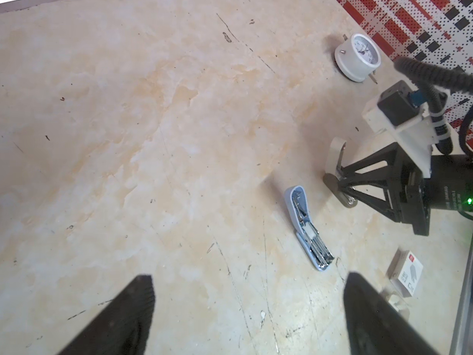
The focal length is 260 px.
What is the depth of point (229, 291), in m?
0.289
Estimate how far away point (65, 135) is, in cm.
28.8
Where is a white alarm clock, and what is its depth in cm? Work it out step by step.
Position in the image: (356, 54)
Edges: (344, 41), (371, 72)
Size in the image = sqrt((371 - 344)^2 + (72 - 41)^2) = 41 px
Real size ≈ 8.0 cm
Distance from the camera = focal length * real size / size in the image = 260 * 8.0 / 41 = 50.7 cm
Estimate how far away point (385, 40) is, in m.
0.701
